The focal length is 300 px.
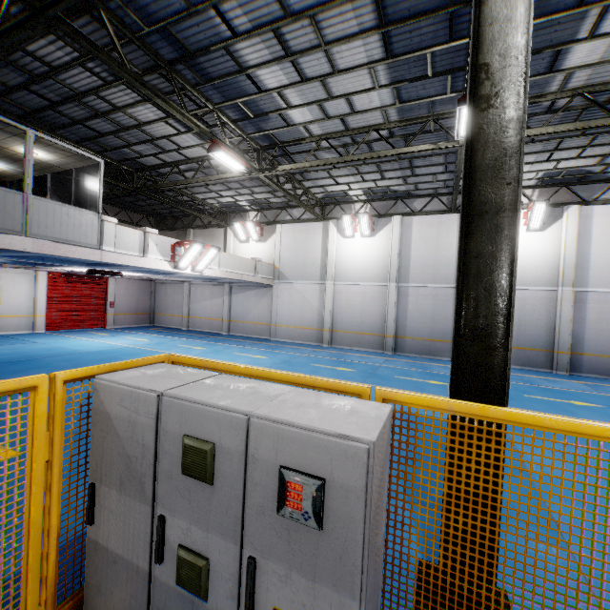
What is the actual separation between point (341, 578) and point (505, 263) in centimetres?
251

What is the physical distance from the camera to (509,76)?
102 inches

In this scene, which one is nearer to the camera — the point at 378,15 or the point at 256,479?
the point at 256,479

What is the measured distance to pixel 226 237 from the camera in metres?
23.0

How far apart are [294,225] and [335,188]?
4375 millimetres

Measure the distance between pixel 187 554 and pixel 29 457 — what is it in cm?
122

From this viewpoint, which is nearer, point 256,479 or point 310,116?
point 256,479

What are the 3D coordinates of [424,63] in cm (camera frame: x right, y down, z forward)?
(312, -630, 795)

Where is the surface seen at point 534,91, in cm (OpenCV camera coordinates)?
(656, -612, 873)

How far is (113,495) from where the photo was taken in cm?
214

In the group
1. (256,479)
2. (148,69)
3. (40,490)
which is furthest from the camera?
(148,69)

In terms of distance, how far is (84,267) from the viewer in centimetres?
1362

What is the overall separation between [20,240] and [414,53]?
451 inches

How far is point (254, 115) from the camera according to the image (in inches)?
416

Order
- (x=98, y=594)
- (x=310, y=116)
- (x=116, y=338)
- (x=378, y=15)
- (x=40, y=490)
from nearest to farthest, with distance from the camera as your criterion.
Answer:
1. (x=40, y=490)
2. (x=98, y=594)
3. (x=378, y=15)
4. (x=310, y=116)
5. (x=116, y=338)

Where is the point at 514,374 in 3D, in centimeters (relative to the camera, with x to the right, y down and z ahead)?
(957, 316, 1395)

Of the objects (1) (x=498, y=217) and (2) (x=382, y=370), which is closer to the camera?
(1) (x=498, y=217)

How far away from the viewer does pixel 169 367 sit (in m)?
2.65

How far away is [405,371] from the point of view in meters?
13.3

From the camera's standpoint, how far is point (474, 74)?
8.85 ft

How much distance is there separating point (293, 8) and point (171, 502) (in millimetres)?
9053

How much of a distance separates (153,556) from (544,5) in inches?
422

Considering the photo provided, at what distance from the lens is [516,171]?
256cm
